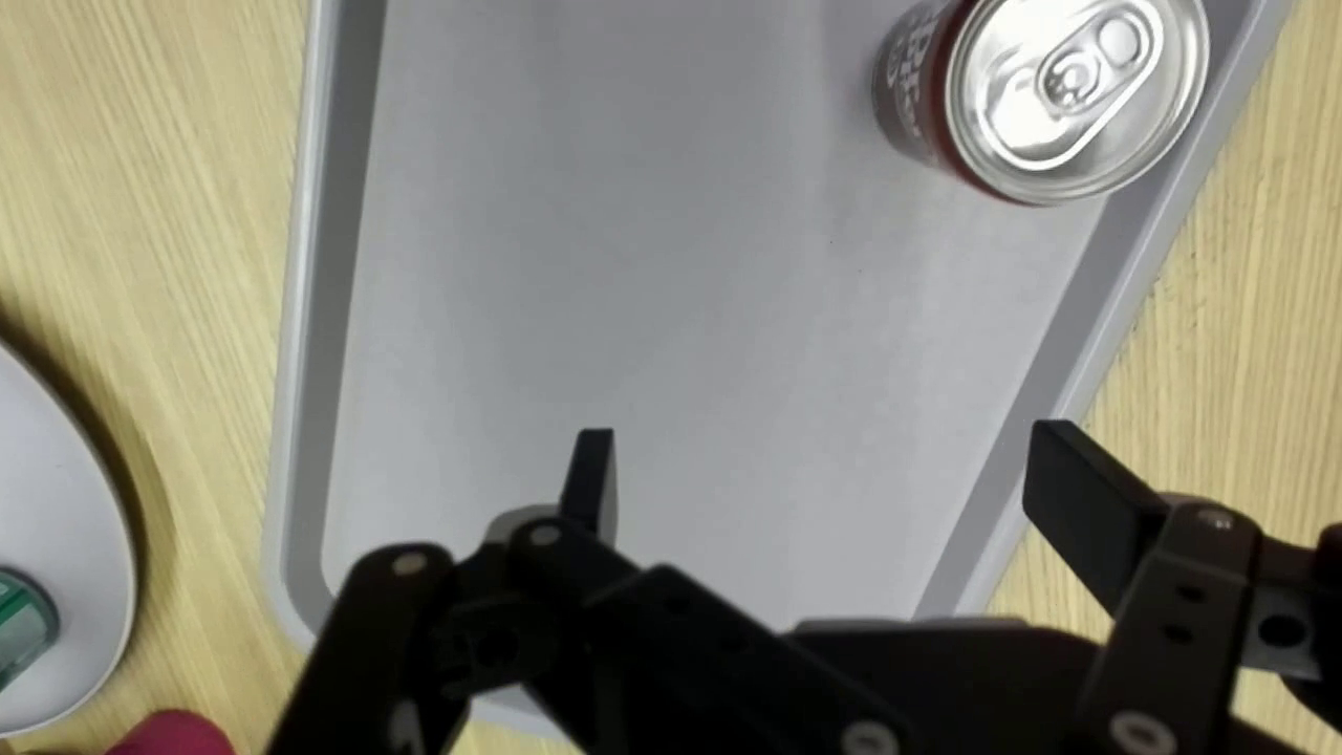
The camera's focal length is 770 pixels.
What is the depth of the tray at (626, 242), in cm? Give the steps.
Real size ≈ 31.8 cm
Edges: (282, 322), (1129, 322)
Size in pixels = 1129 - 282 = 847 px
Depth = focal length * real size / size in pixels = 770 * 31.8 / 847 = 28.9 cm
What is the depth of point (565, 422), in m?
0.32
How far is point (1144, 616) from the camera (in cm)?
8.5
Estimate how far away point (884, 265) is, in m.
0.29
